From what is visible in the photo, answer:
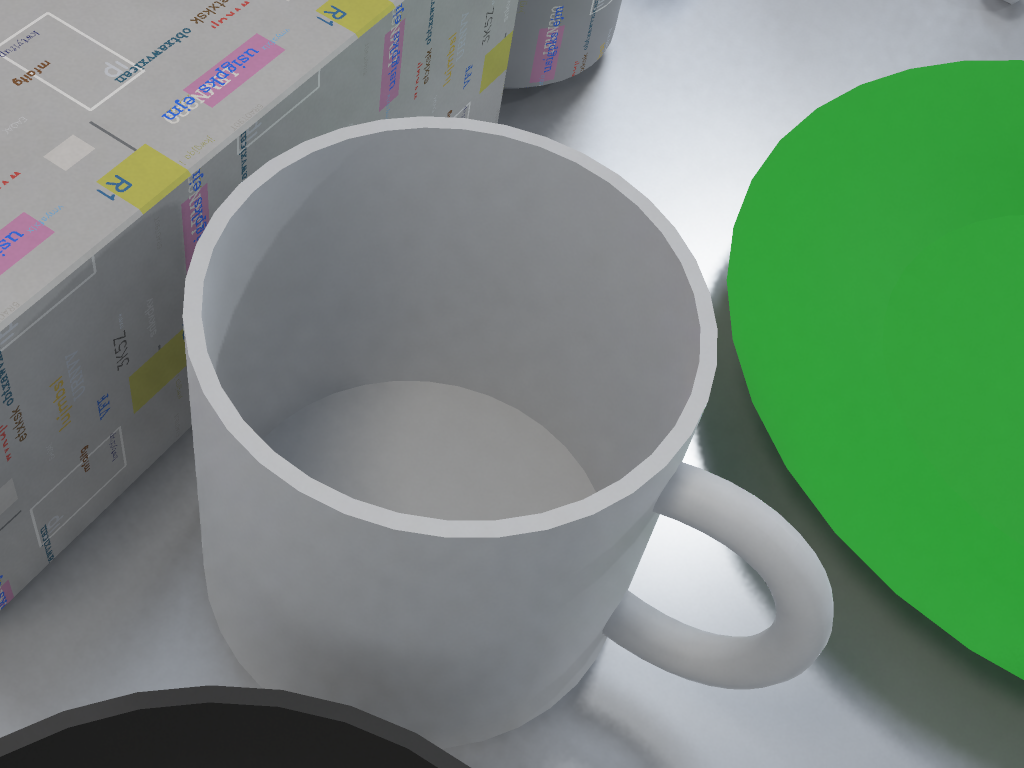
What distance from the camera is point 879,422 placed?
1.106 ft

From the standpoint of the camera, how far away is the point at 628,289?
0.901 feet

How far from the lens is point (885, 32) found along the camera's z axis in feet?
1.43

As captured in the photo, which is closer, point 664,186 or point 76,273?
point 76,273

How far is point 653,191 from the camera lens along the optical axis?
1.255ft

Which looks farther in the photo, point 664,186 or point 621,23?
point 621,23

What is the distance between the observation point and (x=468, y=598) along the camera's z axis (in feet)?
0.76

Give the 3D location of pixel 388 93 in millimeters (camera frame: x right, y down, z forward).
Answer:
(-27, -64, 315)

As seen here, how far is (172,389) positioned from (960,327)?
19.7 cm

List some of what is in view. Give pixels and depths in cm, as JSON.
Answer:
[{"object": "mug", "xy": [461, 398], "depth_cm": 32.9}]

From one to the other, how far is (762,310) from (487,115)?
92mm

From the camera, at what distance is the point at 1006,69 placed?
401 mm

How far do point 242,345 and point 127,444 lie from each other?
0.126 feet

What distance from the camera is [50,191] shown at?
0.25m

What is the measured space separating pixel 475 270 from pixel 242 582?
8.3 cm

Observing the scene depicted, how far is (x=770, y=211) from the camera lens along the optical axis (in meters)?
0.36

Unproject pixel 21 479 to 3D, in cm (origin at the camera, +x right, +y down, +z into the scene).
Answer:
(-9.2, 1.8, 26.7)

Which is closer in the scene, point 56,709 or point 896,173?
point 56,709
